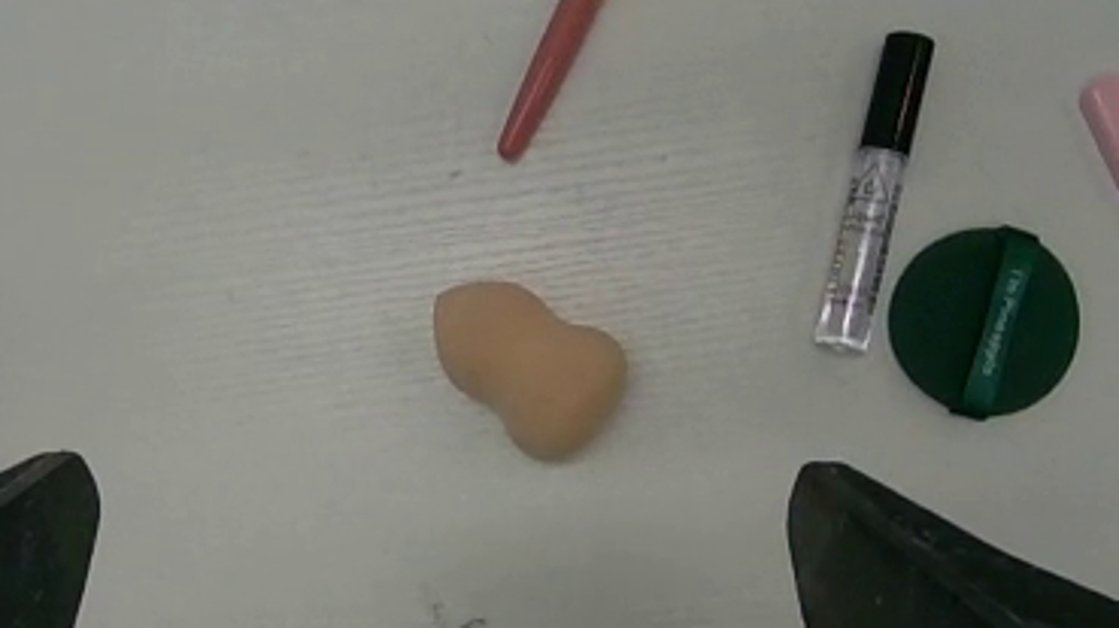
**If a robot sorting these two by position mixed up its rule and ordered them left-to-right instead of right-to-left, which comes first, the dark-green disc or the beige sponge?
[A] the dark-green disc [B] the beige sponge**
B

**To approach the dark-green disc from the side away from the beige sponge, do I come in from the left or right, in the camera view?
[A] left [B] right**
B

